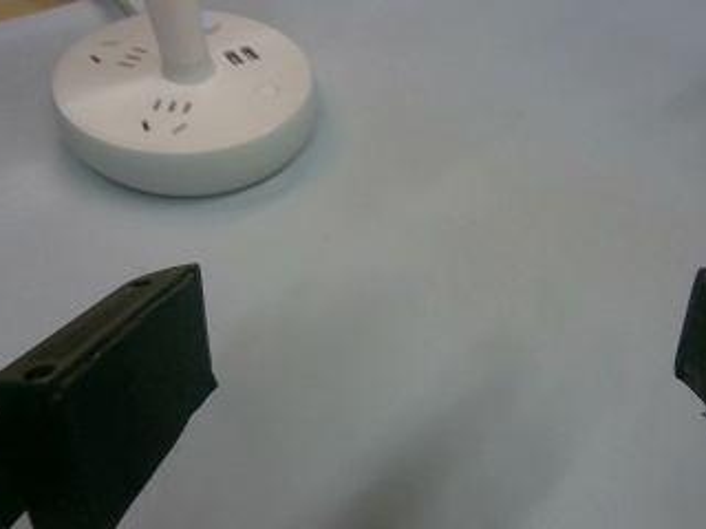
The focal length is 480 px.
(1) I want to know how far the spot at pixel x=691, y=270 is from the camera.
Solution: About 218 mm
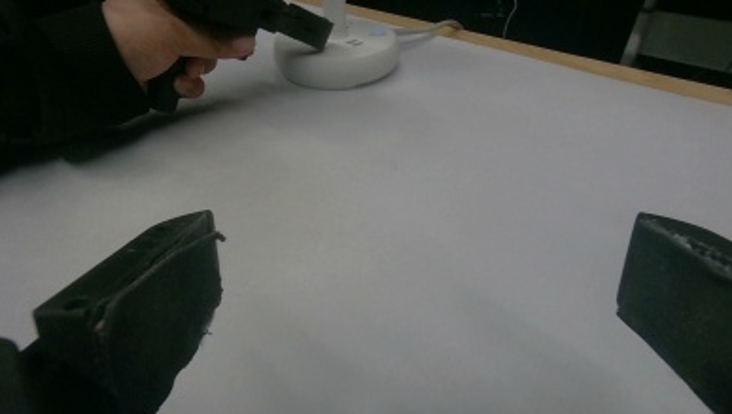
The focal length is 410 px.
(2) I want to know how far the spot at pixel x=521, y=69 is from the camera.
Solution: About 394 mm
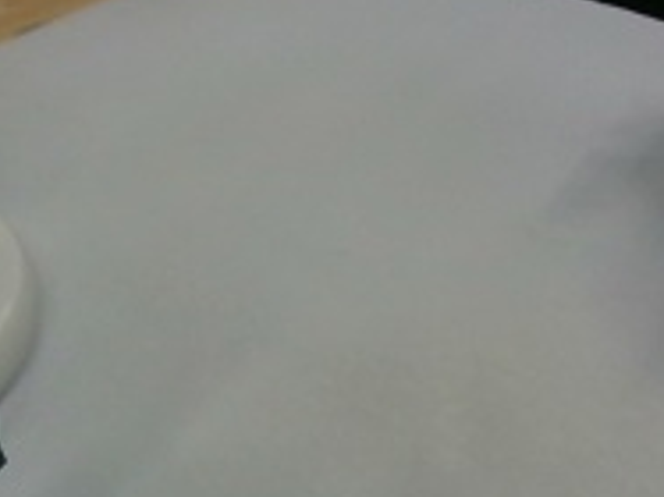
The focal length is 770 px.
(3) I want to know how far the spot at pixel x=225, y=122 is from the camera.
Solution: About 386 mm
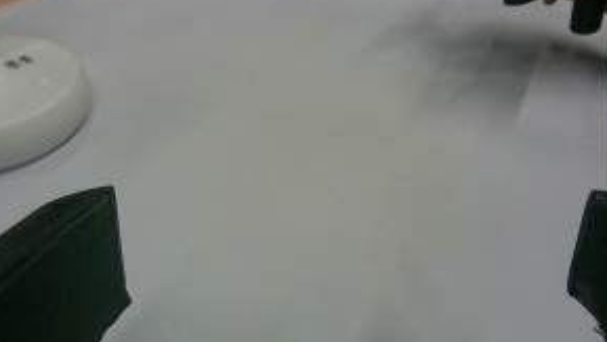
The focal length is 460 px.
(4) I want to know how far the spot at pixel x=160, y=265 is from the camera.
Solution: About 214 mm
